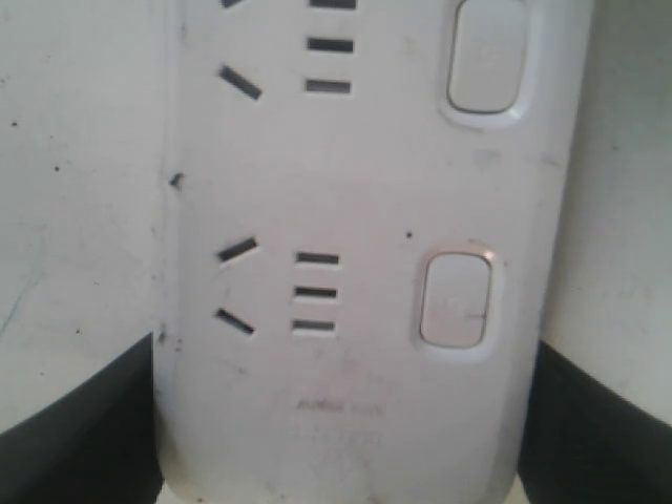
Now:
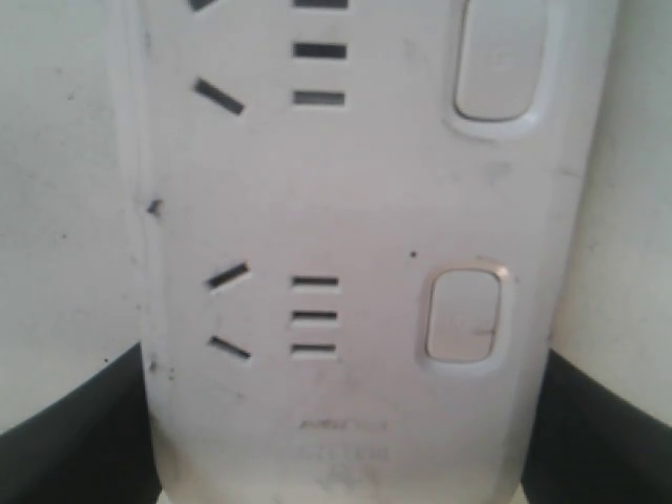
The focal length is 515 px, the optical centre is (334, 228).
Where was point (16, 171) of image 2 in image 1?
[118, 253]
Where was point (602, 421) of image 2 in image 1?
on the gripper
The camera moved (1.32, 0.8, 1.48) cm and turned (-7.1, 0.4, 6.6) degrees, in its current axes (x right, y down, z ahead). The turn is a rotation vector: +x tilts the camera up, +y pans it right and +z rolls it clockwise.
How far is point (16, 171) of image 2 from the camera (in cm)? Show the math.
Match in image 1: (118, 253)
Lens distortion: small
Corrected for the turn = (118, 253) rotated by (7.1, -0.4, -6.6) degrees = (115, 214)
Shift in x = 115 - 16 = 99 px
Pixels from centre = 115 - 334 = -219 px
Depth = (focal length * move right - pixels from centre * move ahead) / shift = (515 * 1.32 - (-219) * 1.48) / 99 = (679.8 - (-324.12)) / 99 = 1003.92 / 99 = 10.1 cm
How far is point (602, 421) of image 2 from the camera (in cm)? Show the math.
Match in image 1: it moves with the camera, so can't triangulate
Depth by eye ~ 7.3 cm
